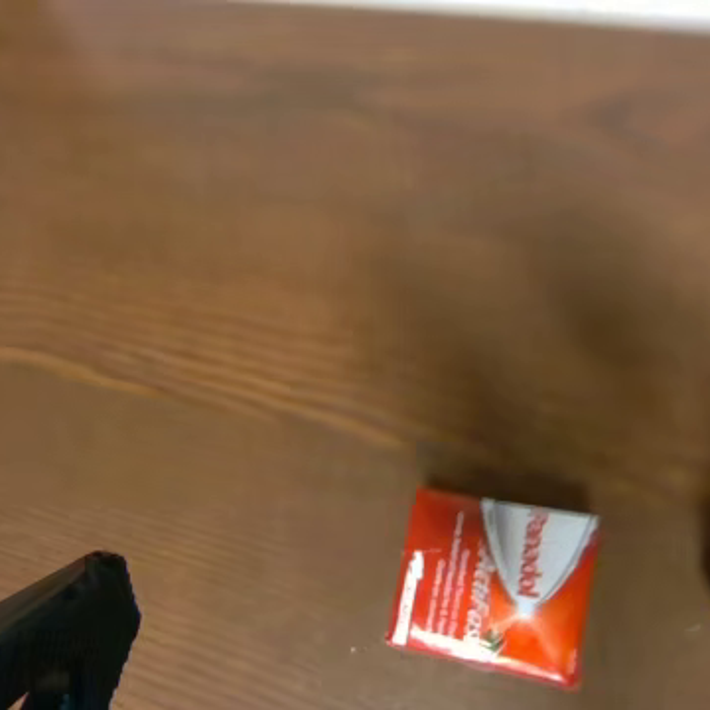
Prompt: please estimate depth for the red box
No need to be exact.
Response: 278 mm

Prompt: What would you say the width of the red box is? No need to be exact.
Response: 81 mm

